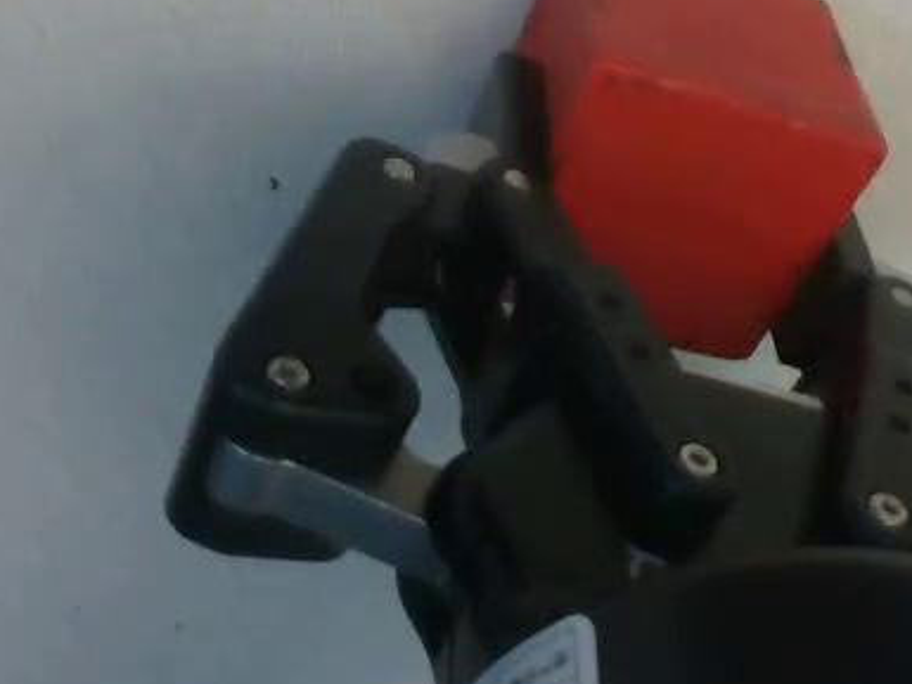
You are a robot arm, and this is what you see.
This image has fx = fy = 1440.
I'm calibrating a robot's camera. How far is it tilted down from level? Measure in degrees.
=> 49 deg
